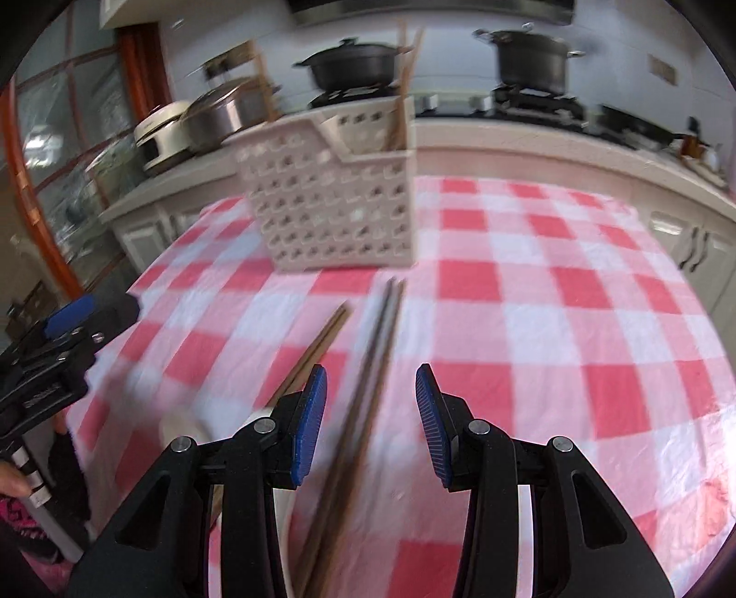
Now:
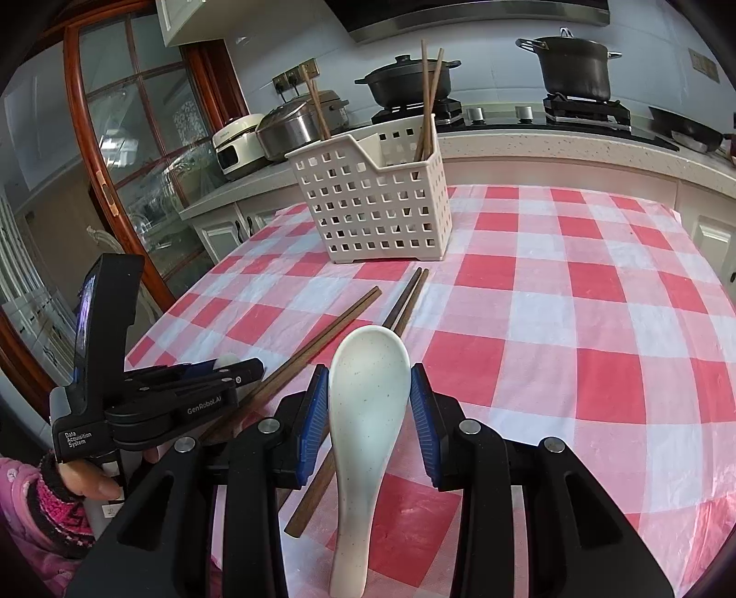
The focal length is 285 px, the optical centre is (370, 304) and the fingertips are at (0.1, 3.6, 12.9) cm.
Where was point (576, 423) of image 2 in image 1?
[596, 444]
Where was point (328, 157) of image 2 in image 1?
[281, 144]
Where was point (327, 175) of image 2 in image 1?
[279, 166]
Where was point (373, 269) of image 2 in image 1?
[332, 281]
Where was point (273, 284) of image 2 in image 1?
[209, 303]
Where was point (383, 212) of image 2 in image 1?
[348, 210]
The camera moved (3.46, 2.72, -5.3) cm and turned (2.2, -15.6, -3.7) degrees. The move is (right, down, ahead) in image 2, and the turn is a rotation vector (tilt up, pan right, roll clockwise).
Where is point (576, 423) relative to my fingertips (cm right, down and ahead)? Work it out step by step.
Same point in image 1: (596, 444)
Lens distortion: too large to triangulate
Depth by eye ≈ 12.5 cm
Right of the camera ≈ 12.3 cm
Down from the camera ≈ 7.1 cm
From the fingertips = (right, down, depth) - fingertips = (12.3, 7.1, 12.5) - (0.1, 3.6, 12.9) = (12.2, 3.5, -0.4) cm
Between the fingers? no
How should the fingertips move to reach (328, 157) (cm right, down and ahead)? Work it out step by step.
Same point in image 1: (281, 144)
Lens distortion: too large to triangulate
Depth by eye ≈ 25.6 cm
Right of the camera ≈ -4.2 cm
Down from the camera ≈ -14.8 cm
From the fingertips = (right, down, depth) - fingertips = (-4.2, -14.8, 25.6) - (0.1, 3.6, 12.9) = (-4.3, -18.4, 12.7) cm
Between the fingers? no
